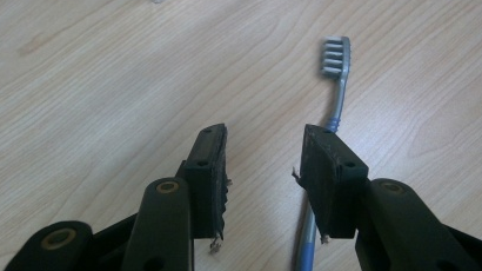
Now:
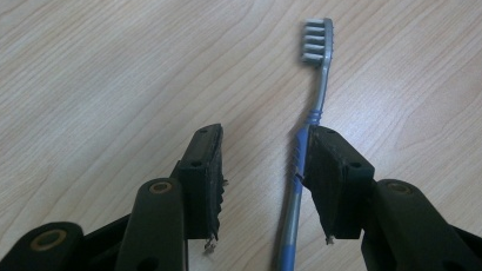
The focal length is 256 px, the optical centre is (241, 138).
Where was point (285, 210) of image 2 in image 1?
[304, 210]
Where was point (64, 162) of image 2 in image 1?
[105, 159]
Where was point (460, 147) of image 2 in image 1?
[471, 157]
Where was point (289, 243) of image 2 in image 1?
[309, 241]
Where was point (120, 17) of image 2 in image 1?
[161, 33]
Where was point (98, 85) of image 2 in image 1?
[138, 91]
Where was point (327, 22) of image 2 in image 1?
[345, 40]
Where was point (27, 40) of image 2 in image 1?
[81, 52]
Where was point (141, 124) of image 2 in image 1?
[175, 127]
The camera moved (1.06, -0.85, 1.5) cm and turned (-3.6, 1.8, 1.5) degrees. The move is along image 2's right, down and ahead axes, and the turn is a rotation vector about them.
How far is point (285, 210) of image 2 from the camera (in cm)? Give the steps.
Same point in image 1: (304, 210)
Lens distortion: small
With the camera's turn undone = (304, 210) rotated by (3.6, -1.8, -1.5) degrees = (296, 191)
Shift in y = 191 - 210 = -19 px
Pixels from centre = 191 - 138 = 53 px
Depth = (focal length · move down - pixels from centre · move ahead) / shift = (256 · (-0.85) - 53 · 1.5) / (-19) = (-217.6 - 79.5) / (-19) = -297.1 / (-19) = 15.6 cm
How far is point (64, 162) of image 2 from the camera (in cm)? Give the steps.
Same point in image 1: (105, 159)
Lens distortion: small
With the camera's turn undone = (105, 159) rotated by (3.6, -1.8, -1.5) degrees = (95, 147)
Shift in x = 95 - 64 = 31 px
Pixels from centre = 95 - 241 = -146 px
Depth = (focal length · move right - pixels from centre · move ahead) / shift = (256 · 1.06 - (-146) · 1.5) / 31 = (271.36 - (-219)) / 31 = 490.36 / 31 = 15.8 cm
